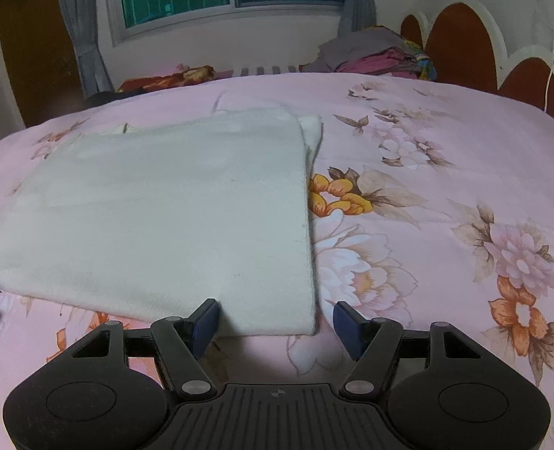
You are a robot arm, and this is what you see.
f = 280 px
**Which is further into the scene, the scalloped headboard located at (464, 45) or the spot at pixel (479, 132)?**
the scalloped headboard located at (464, 45)

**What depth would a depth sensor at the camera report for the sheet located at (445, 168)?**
25.1 cm

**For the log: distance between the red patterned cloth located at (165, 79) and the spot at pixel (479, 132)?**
145.0 cm

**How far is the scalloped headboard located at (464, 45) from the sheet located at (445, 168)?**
118.3 cm

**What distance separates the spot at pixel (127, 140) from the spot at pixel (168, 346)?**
32.8 cm

